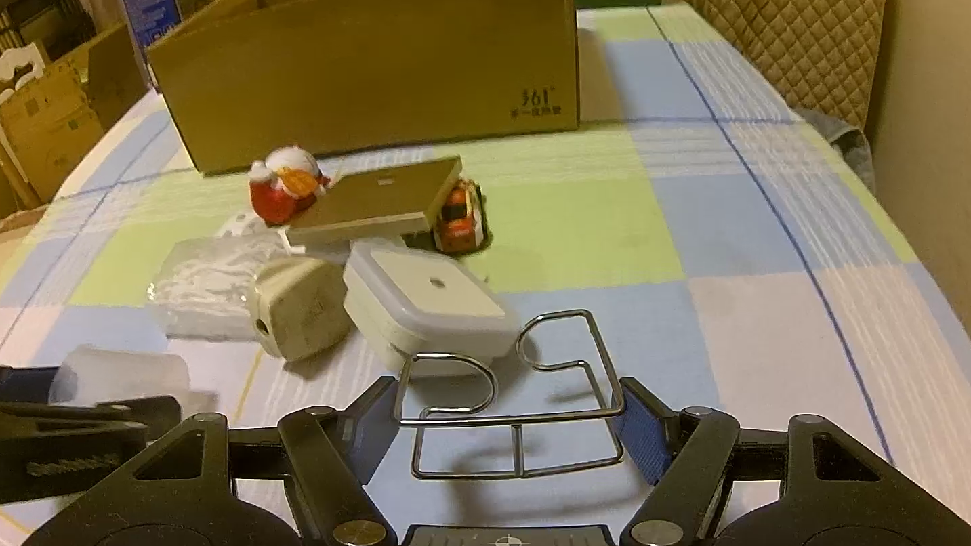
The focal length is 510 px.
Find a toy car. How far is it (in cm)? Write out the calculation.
Position in the image: (462, 214)
Endpoints: (453, 187), (465, 255)
Apparent size = √((465 − 453)² + (255 − 187)²) = 69 px
Actual size ≈ 4.1 cm
Distance = focal length × actual size ÷ apparent size = 510 × 4.1 ÷ 69 = 30.3 cm
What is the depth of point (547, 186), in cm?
32.0
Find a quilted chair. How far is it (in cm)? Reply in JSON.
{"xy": [780, 1], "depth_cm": 62.3}
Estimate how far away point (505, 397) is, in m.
0.211
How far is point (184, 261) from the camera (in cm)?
26.1
